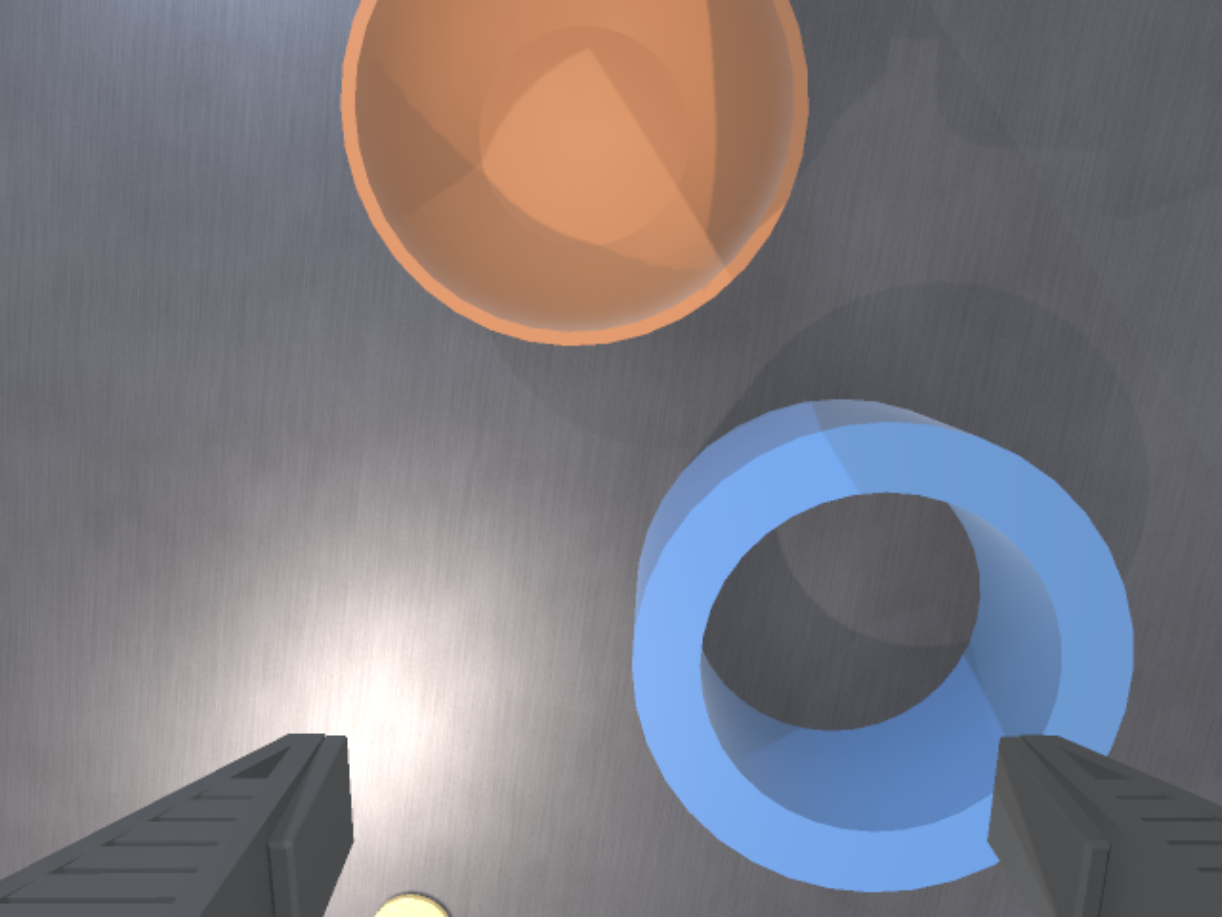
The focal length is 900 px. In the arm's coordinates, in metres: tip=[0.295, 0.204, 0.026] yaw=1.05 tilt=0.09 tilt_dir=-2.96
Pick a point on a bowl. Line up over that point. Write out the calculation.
Bowl: pixel (573, 151)
Where the gripper would land: (664, 569)
Error right in the image ≈ -0.023 m
Error up in the image ≈ 0.093 m
Image right, in the arm's axes = (cos(yaw), sin(yaw)) = (cos(1.05), sin(1.05)) = (0.498, 0.867)
Image up, in the arm's axes = (-sin(yaw), cos(yaw)) = (-0.867, 0.498)
Move = error right · image right + error up · image up = -0.023 · (0.498, 0.867) + 0.093 · (-0.867, 0.498) = (-0.092, 0.026) m
Goal = tip + move = (0.295, 0.204) + (-0.092, 0.026) = (0.203, 0.230) m
Length of the move = √((-0.092)² + 0.026²) = 0.096 m
Lined up already (within 0.02 m)? 0.096 ≥ 0.02, so no
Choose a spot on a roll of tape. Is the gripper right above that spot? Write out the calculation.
Roll of tape: pixel (923, 757)
Where the gripper would land: (664, 569)
Error right in the image ≈ 0.064 m
Error up in the image ≈ -0.053 m
Image right, in the arm's axes = (cos(yaw), sin(yaw)) = (cos(1.05), sin(1.05)) = (0.498, 0.867)
Image up, in the arm's axes = (-sin(yaw), cos(yaw)) = (-0.867, 0.498)
Move = error right · image right + error up · image up = 0.064 · (0.498, 0.867) + (-0.053) · (-0.867, 0.498) = (0.078, 0.029) m
Goal = tip + move = (0.295, 0.204) + (0.078, 0.029) = (0.373, 0.233) m
Length of the move = √(0.078² + 0.029²) = 0.083 m
Lined up (within 0.02 m)? 0.083 ≥ 0.02, so no
